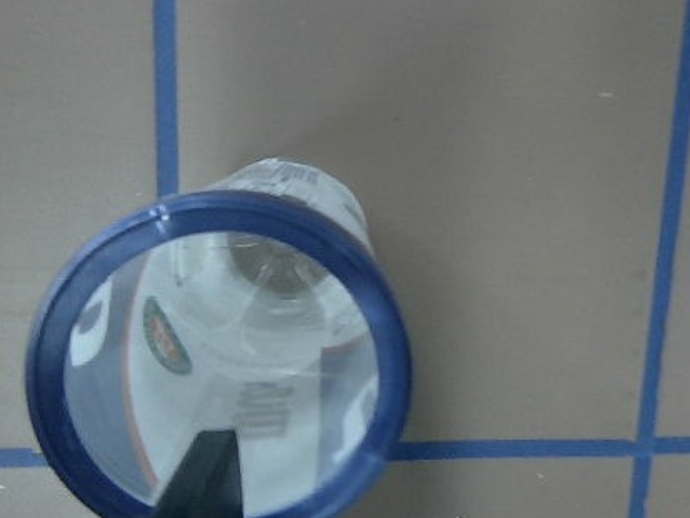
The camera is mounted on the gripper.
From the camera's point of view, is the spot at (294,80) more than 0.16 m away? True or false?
True.
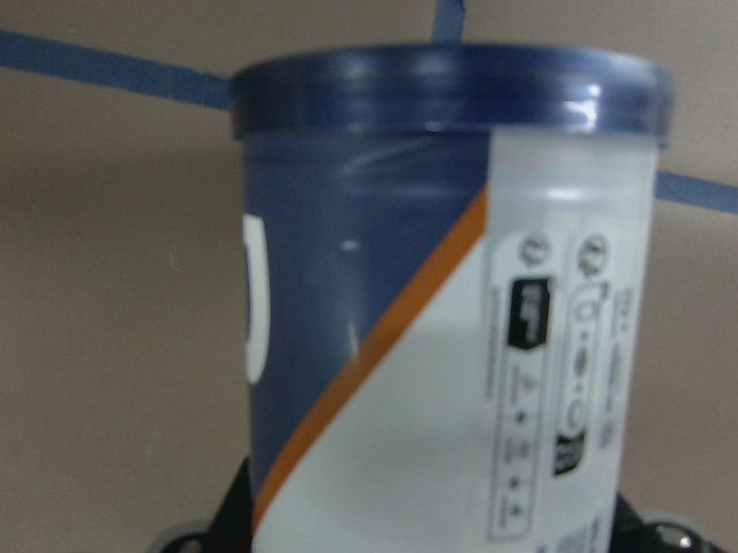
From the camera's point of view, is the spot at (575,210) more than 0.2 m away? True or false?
False.
